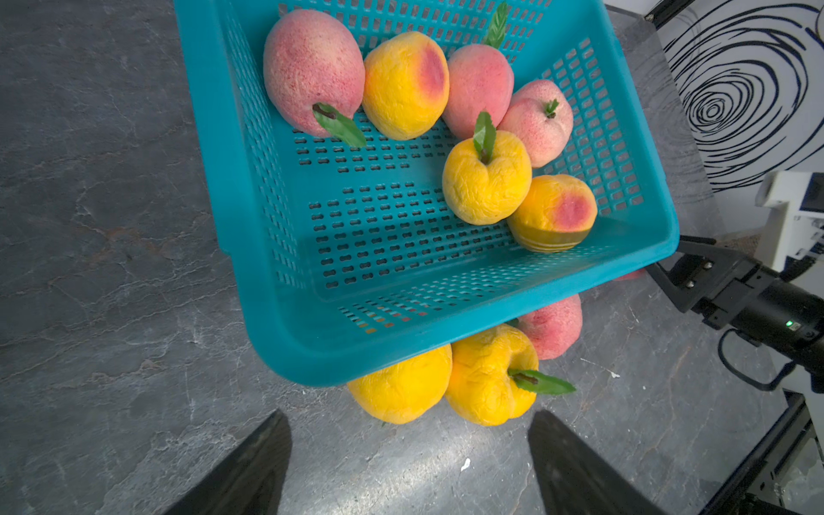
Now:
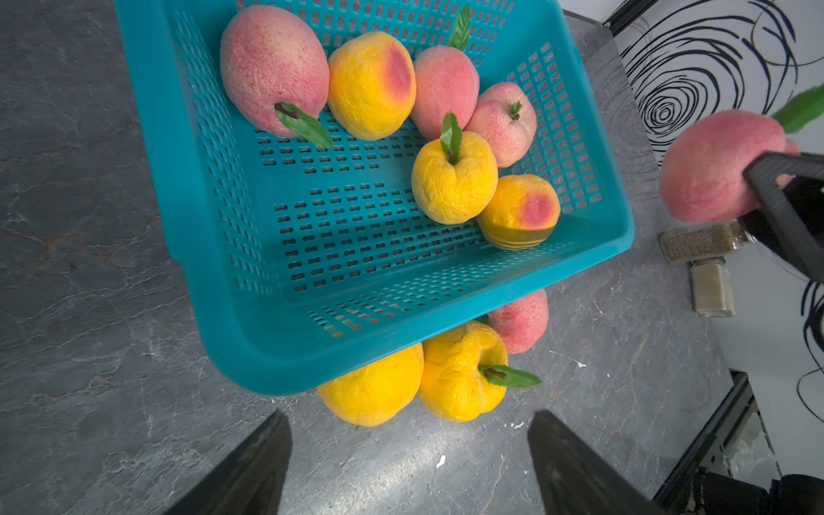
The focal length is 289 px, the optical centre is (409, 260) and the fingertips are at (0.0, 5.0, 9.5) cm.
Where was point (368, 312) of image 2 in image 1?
[398, 310]
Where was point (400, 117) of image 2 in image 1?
[432, 116]
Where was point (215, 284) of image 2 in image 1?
[259, 276]
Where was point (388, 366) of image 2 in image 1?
[418, 365]
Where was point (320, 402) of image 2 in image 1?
[349, 397]
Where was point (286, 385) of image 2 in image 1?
[321, 377]
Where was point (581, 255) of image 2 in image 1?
[619, 259]
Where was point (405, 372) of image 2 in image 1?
[434, 372]
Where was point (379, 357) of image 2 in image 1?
[410, 355]
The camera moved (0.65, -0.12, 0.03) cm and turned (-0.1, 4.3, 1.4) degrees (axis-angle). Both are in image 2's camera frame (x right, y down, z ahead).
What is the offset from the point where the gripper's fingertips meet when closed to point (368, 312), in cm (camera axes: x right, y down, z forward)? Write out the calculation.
Same point in image 1: (398, 310)
Lens distortion: small
With the camera's turn undone = (398, 310) rotated by (0.1, -4.3, -1.4) degrees = (377, 310)
Disparity in x = 377 - 368 = 9 px, too small to triangulate
Depth ≈ 18.0 cm
Right of the camera ≈ -2.6 cm
Down from the camera ≈ 3.0 cm
Offset = (right, down, depth) - fingertips = (-2.6, 3.0, 18.0) - (0.0, 5.0, 9.5) = (-2.6, -2.0, 8.5) cm
Between the fingers? no
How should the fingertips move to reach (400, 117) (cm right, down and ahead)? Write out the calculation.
Same point in image 1: (432, 116)
Lens distortion: small
With the camera's turn undone = (432, 116) rotated by (0.1, -4.3, -1.4) degrees = (407, 116)
Disparity in x = 407 - 400 = 7 px, too small to triangulate
Depth ≈ 23.7 cm
Right of the camera ≈ -0.7 cm
Down from the camera ≈ -11.0 cm
Offset = (right, down, depth) - fingertips = (-0.7, -11.0, 23.7) - (0.0, 5.0, 9.5) = (-0.7, -16.0, 14.2) cm
Between the fingers? no
